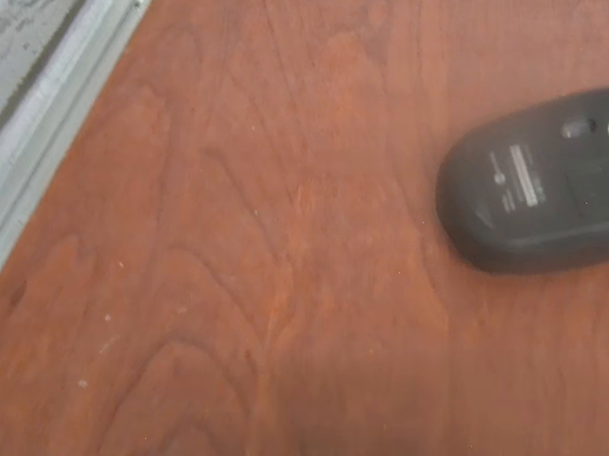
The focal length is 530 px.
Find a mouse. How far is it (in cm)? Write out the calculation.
Location: (577, 180)
Edge pixels: (554, 99), (600, 261)
Size in the image = √((600 − 554)² + (261 − 99)²) = 168 px
True size ≈ 5.9 cm
Depth = focal length × true size ÷ size in the image = 530 × 5.9 ÷ 168 = 18.6 cm
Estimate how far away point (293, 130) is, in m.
0.260
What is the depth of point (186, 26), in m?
0.324
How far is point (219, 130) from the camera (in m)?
0.267
